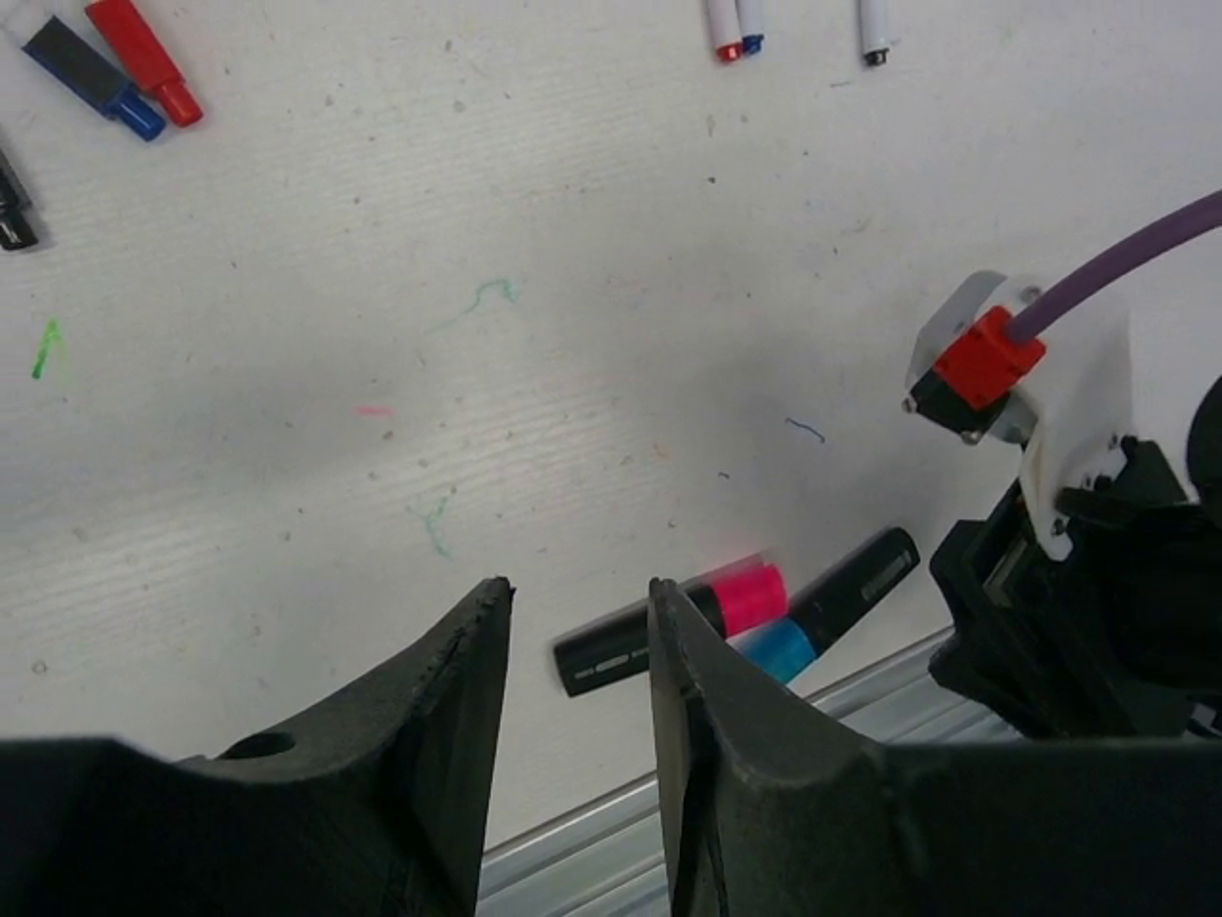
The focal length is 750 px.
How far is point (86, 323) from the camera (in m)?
0.23
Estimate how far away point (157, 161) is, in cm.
22.5
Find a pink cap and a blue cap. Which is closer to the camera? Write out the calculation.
Pink cap: pixel (753, 597), depth: about 32.5 cm
Blue cap: pixel (125, 106), depth: about 21.2 cm
Compare the depths: 21.2 < 32.5
Closer to the camera: blue cap
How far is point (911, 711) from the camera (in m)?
0.40
